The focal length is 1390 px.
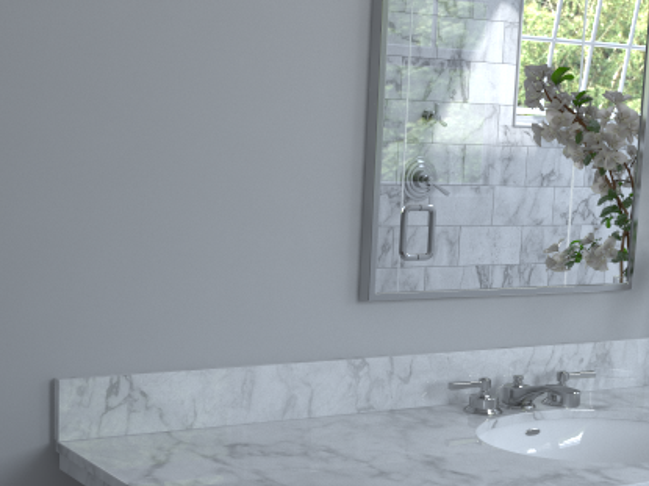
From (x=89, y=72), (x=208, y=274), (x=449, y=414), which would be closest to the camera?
(x=89, y=72)

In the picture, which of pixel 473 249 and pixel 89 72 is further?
pixel 473 249

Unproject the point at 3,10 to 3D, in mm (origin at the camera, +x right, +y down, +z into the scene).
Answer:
(-509, -367, 2278)

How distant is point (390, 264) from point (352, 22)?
46 centimetres

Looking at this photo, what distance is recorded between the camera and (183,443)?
2.40 meters

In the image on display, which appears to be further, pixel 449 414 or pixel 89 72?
pixel 449 414

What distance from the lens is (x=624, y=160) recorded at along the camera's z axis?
2.97m

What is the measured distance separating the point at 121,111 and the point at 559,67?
947mm

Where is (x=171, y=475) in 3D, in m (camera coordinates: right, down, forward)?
(-0.24, 0.37, 2.19)

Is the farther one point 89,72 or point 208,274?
point 208,274

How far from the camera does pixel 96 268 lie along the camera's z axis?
7.88 ft

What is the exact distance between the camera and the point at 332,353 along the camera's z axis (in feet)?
8.76

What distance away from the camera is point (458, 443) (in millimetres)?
2483

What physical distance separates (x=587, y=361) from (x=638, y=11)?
2.45 ft

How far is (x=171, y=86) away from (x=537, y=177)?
0.82 meters

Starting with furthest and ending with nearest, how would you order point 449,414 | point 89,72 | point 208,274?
point 449,414 > point 208,274 > point 89,72

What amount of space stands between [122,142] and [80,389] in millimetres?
428

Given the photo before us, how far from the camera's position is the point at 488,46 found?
2754mm

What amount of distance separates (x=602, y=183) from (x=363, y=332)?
64 centimetres

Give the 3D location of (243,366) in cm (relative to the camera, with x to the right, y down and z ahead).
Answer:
(-15, 23, 255)

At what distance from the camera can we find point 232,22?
8.16ft

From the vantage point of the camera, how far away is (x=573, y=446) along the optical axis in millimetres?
2814

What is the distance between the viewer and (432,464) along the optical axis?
2318 millimetres
